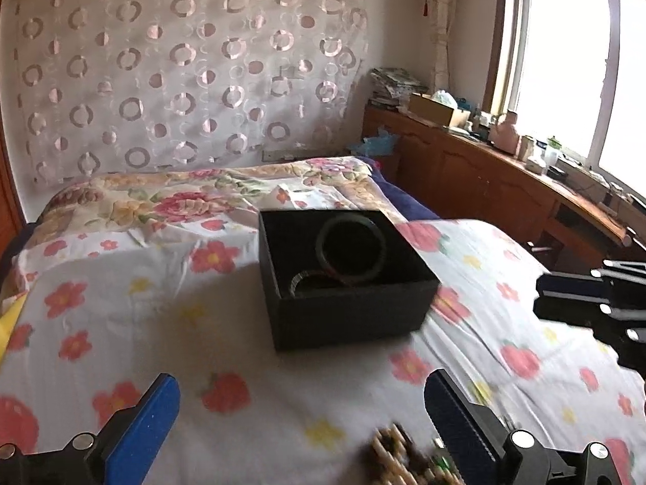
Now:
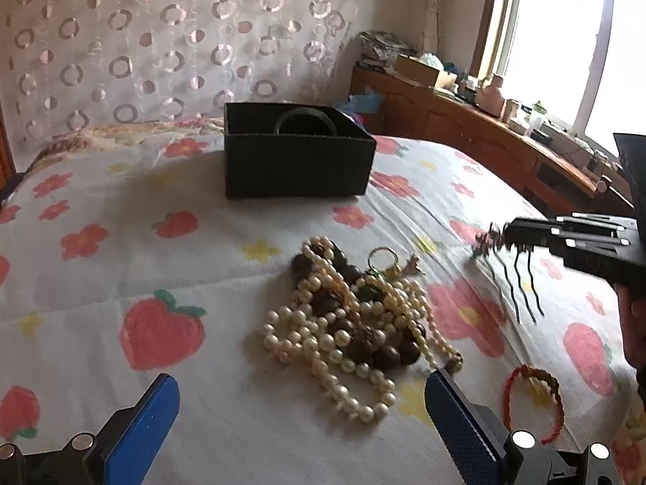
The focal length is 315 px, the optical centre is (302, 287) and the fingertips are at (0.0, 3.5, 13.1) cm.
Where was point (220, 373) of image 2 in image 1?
out of view
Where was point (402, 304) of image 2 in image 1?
out of view
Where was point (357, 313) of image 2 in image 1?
out of view
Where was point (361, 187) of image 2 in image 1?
[416, 325]
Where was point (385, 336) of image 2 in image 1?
out of view
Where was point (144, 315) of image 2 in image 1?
out of view
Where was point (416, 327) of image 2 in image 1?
out of view
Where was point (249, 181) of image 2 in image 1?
[300, 336]
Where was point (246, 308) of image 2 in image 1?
out of view
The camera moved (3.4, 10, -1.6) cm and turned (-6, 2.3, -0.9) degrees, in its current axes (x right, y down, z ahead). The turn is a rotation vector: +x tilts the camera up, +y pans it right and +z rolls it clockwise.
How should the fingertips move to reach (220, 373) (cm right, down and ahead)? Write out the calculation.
In image 1: out of view, so can't triangulate
Depth by eye ~ 14.7 cm
Right of the camera ~ -4.1 cm
Down from the camera ~ 4.2 cm
Offset = (right, down, depth) - fingertips = (-4.1, 4.2, 14.7) - (0.0, 3.5, 13.1) = (-4.1, 0.7, 1.6) cm
Between the fingers? maybe
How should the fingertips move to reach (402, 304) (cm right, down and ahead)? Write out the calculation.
In image 1: out of view, so can't triangulate
Depth by eye ~ 16.7 cm
Right of the camera ~ 5.5 cm
Down from the camera ~ 1.0 cm
Offset = (right, down, depth) - fingertips = (5.5, 1.0, 16.7) - (0.0, 3.5, 13.1) = (5.5, -2.5, 3.6) cm
Between the fingers? no
